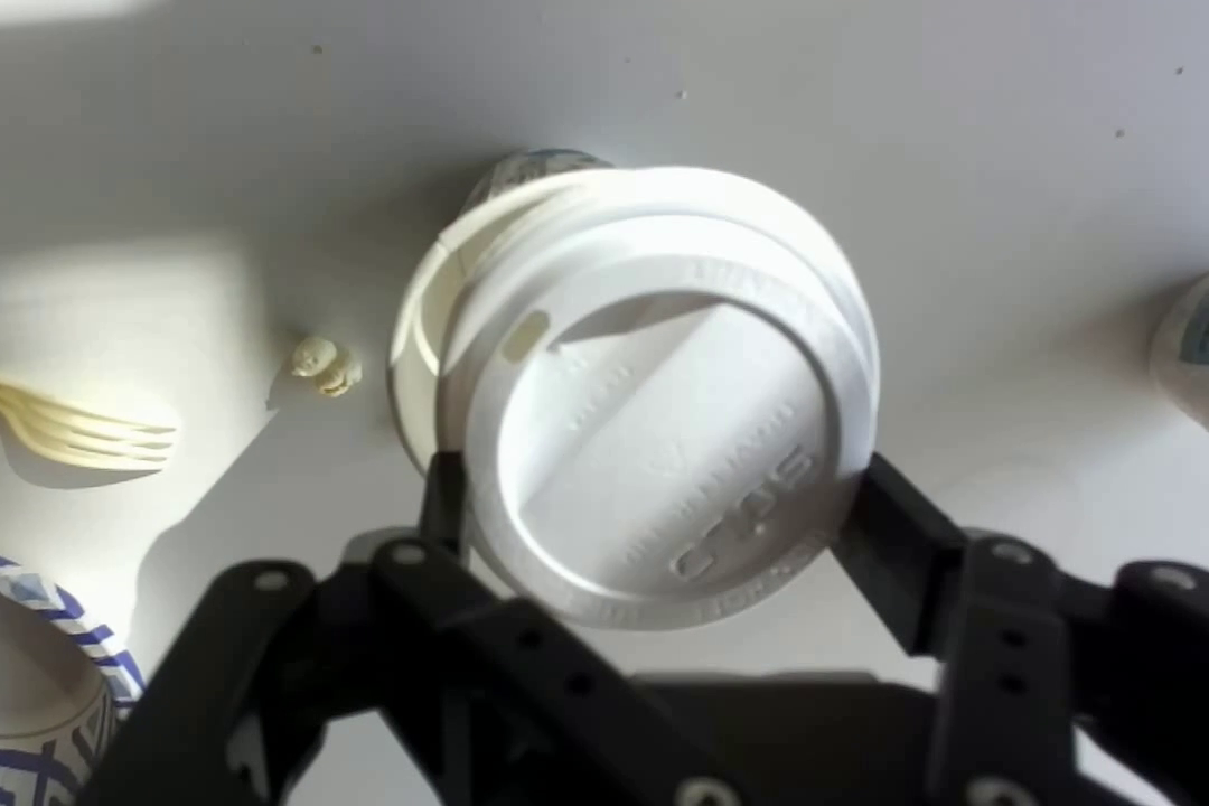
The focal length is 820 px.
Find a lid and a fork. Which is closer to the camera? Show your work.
Lid: at (658, 382), depth ≈ 15.0 cm
Fork: at (82, 438), depth ≈ 29.4 cm
Compare the depths: 15.0 < 29.4
Closer: lid
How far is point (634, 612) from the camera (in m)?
0.164
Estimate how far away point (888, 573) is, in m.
0.142
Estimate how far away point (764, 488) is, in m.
0.156
